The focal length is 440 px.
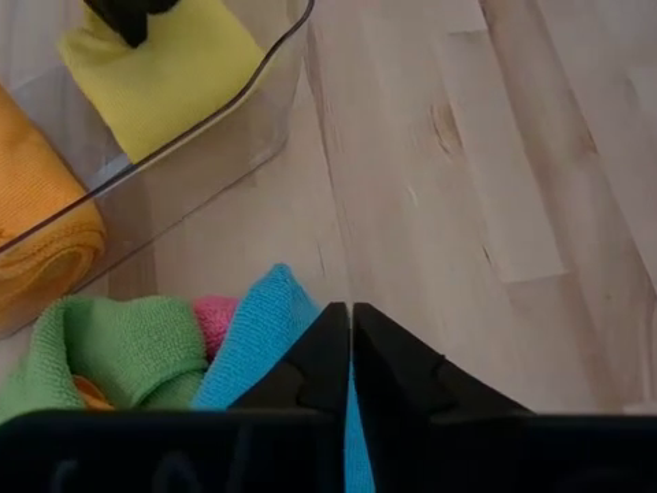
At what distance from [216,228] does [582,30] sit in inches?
12.00

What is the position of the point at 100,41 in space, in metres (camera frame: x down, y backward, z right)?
(-0.113, -0.240, -0.126)

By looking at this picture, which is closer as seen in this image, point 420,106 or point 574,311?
point 574,311

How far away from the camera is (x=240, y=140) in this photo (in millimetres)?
282

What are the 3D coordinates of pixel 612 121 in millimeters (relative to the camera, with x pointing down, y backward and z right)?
(-87, -310, 196)

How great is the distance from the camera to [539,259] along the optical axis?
0.273 meters

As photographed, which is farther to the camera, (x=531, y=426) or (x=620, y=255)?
(x=620, y=255)

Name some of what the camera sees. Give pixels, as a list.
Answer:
- clear plastic tray [197,152]

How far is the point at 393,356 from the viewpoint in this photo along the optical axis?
76mm

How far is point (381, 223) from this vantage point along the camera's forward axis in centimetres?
27.2

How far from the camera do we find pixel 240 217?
26.6cm

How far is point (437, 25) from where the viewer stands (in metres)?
0.325

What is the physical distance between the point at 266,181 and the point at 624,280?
228 mm

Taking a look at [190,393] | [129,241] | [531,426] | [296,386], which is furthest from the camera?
[129,241]

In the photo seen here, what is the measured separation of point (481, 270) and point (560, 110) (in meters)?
0.135

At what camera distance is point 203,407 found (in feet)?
0.549

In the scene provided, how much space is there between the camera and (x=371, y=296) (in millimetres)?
257

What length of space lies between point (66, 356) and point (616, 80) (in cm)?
39.2
